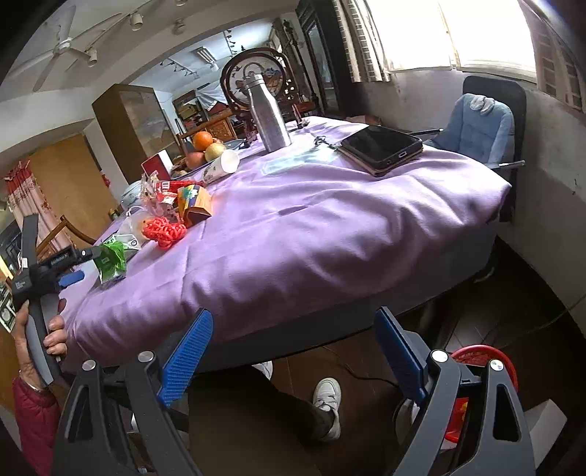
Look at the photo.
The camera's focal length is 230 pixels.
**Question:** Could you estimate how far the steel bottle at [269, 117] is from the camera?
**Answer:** Looks like 49.3 centimetres.

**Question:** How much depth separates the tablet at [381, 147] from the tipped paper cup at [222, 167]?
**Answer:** That's about 18.9 centimetres.

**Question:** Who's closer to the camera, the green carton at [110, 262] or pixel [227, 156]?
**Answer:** The green carton at [110, 262].

